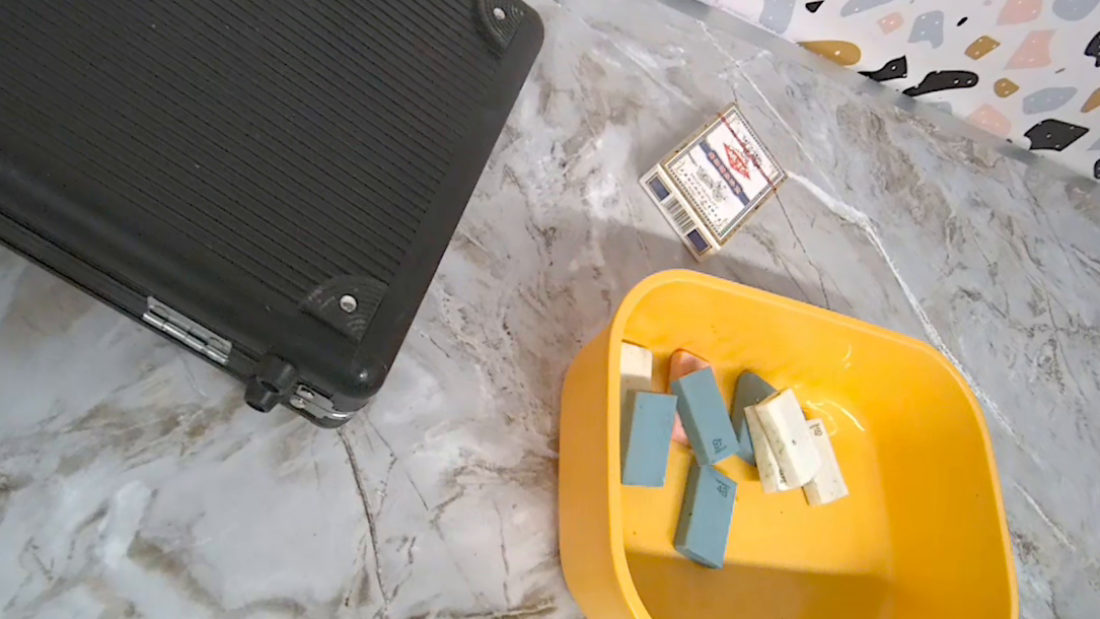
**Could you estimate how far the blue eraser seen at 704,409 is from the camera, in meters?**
0.346

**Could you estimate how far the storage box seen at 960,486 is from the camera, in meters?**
0.372

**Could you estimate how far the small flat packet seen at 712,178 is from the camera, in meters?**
0.404

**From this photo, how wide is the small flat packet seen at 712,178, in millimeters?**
57

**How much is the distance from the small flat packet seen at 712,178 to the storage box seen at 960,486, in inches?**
8.2

